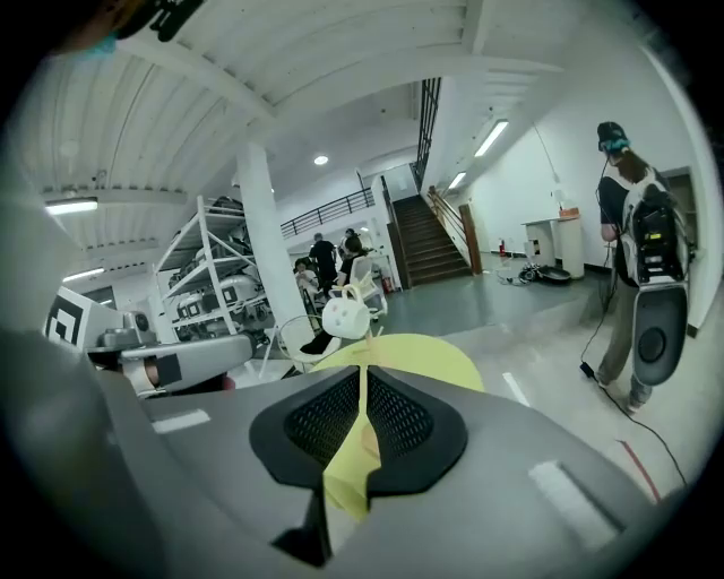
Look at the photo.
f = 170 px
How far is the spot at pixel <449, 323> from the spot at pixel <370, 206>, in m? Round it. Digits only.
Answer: 6.4
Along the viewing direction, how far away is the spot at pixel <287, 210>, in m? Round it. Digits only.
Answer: 7.5
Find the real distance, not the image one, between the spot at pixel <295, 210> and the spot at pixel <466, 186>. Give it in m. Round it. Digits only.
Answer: 7.1
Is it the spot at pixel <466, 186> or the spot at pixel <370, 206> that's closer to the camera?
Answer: spot at pixel <466, 186>
